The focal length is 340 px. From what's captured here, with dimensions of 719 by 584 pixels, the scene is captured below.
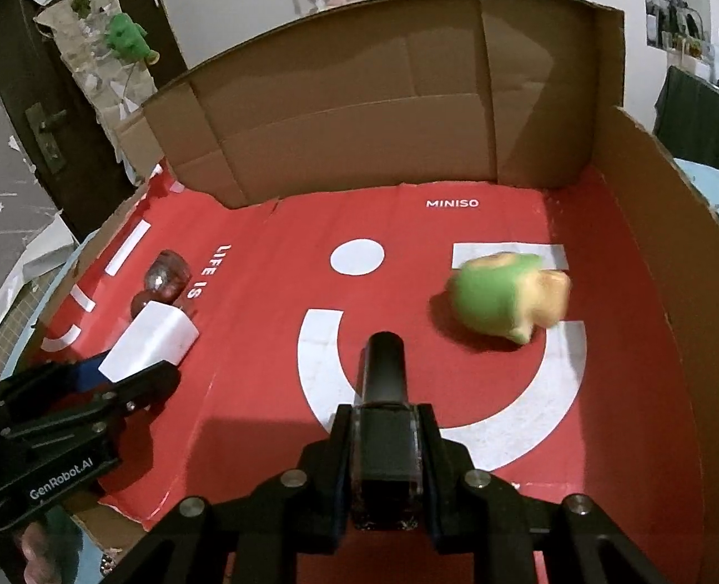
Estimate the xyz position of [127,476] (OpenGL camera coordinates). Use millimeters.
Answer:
(-128, -94, -132)

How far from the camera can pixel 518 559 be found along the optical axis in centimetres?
4.4

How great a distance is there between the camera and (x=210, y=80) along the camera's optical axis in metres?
0.206

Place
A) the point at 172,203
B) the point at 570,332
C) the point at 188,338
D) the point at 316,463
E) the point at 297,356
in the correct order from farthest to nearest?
the point at 172,203 > the point at 188,338 > the point at 297,356 > the point at 570,332 > the point at 316,463

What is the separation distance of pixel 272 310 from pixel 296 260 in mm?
41

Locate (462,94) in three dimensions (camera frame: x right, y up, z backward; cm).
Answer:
(6.1, 12.6, -18.1)

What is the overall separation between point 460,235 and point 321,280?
0.086 metres

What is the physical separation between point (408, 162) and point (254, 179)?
0.132 meters

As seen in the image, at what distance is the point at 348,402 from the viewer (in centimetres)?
13.8

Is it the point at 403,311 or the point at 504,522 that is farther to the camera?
the point at 403,311

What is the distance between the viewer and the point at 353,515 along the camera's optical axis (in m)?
0.083

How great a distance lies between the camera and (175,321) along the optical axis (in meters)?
0.176

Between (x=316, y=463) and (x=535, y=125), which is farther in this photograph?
(x=535, y=125)

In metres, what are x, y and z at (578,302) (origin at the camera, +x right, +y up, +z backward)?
(0.106, -0.003, -0.141)

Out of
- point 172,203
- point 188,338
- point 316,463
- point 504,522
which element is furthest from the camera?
point 172,203

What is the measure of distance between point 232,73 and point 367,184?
0.138 meters

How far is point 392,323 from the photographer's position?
163 mm

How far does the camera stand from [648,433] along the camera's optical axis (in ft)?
0.265

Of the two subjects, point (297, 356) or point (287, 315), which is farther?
point (287, 315)

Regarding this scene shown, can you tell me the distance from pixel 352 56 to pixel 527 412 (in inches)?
8.62

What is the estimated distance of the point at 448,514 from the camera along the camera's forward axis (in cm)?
6.4

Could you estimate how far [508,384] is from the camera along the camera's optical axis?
126 millimetres

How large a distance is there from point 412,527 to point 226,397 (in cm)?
11.2
